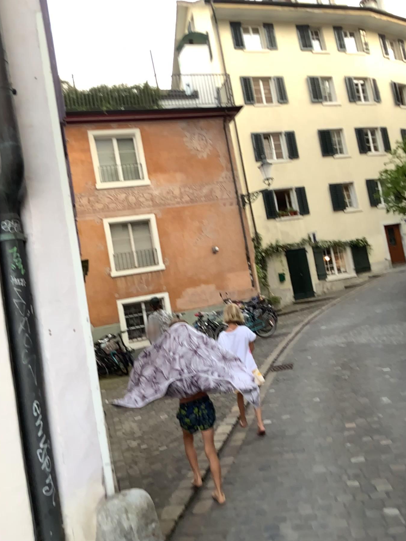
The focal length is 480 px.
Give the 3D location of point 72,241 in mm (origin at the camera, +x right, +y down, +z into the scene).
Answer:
(-660, -148, 2402)

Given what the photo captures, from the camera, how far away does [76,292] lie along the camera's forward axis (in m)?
2.38

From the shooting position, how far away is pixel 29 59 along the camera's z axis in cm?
242

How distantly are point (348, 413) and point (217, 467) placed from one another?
1535mm

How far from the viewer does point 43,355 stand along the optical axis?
88.8 inches

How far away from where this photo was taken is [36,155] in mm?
2371

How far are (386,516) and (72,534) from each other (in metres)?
1.76

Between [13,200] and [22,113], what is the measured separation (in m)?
0.46

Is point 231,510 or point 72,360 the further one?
point 231,510

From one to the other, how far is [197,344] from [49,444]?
1.36 m

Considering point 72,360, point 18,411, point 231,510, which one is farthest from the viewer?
point 231,510

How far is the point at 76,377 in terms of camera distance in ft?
7.58

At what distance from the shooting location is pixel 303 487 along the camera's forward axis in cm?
326

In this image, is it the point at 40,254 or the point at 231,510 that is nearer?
the point at 40,254

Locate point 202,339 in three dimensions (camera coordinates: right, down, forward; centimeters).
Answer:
(-1, 50, 342)

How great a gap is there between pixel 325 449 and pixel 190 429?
1.27 metres

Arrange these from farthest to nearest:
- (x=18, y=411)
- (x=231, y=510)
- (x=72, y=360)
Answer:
(x=231, y=510) → (x=72, y=360) → (x=18, y=411)

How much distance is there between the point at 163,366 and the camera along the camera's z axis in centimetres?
325

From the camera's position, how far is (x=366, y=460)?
3523 millimetres

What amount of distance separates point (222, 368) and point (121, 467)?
5.36 feet

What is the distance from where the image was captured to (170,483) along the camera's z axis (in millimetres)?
3634

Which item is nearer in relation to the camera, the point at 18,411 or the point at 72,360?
the point at 18,411

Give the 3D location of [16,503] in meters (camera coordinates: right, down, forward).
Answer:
(-0.82, 1.02, 2.07)
